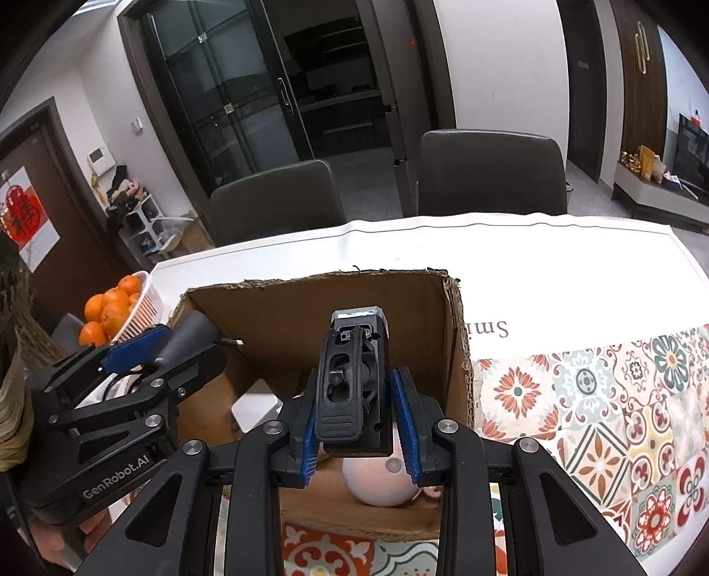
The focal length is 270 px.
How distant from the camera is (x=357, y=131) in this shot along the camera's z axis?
263.9 cm

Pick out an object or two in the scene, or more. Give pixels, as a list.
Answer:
- patterned cloth [621, 421]

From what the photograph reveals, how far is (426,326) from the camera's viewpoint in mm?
203

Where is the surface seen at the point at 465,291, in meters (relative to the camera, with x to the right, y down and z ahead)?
(0.141, -0.018, 0.343)

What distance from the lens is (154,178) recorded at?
126.2 cm

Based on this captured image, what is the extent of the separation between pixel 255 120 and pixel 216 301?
1.382 metres

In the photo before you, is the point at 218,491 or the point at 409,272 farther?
the point at 409,272

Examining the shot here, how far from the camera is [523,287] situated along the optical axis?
12.70 inches

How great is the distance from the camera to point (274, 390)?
0.291m

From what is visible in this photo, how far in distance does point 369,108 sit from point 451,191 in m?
2.638

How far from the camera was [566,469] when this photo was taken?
0.167 m

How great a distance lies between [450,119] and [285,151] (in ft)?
2.816

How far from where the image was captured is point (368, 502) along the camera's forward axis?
17.8cm

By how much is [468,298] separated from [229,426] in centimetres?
32.9

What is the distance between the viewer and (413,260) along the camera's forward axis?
40.5 cm

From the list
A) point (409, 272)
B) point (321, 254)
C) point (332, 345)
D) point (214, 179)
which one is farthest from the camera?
point (214, 179)

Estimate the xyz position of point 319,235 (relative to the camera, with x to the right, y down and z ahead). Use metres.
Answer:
(-0.076, -0.134, 0.511)

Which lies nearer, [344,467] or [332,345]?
[332,345]
